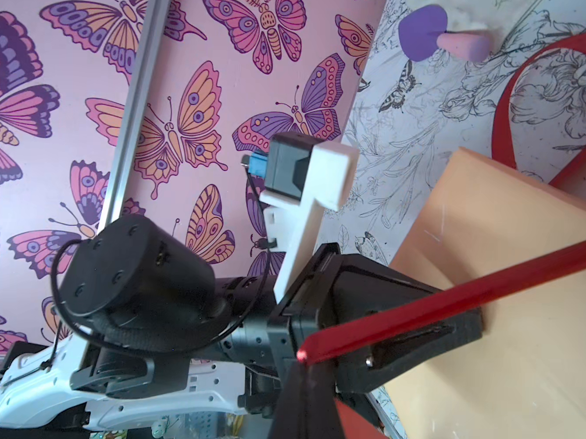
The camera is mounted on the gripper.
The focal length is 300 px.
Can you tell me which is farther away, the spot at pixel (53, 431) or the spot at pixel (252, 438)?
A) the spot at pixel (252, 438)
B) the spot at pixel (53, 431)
A) the spot at pixel (252, 438)
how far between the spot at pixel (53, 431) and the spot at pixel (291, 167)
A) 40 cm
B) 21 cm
A) 40 cm
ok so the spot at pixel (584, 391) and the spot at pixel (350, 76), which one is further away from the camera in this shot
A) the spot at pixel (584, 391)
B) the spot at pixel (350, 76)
B) the spot at pixel (350, 76)
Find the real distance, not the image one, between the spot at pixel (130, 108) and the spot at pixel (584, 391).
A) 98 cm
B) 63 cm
B) 63 cm
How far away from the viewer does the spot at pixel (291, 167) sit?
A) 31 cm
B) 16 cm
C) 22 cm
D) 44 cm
B) 16 cm
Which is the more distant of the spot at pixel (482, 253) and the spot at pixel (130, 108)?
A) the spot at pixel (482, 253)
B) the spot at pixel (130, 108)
B) the spot at pixel (130, 108)
